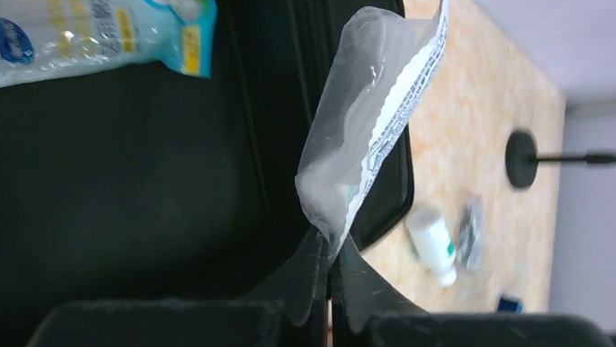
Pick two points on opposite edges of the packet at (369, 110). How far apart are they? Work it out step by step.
Real size ≈ 2.8 cm
Endpoints: (325, 86), (403, 129)
Size in the image = √((403 − 325)² + (129 − 86)²) = 89 px
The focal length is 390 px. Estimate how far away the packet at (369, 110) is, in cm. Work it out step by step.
Distance = focal length × real size / size in the image = 390 × 2.8 / 89 = 12.3 cm
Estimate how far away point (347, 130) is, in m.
0.11
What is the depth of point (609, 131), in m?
0.86
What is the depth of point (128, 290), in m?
0.27
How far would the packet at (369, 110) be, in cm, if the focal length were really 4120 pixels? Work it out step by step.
Distance = focal length × real size / size in the image = 4120 × 2.8 / 89 = 129.6 cm
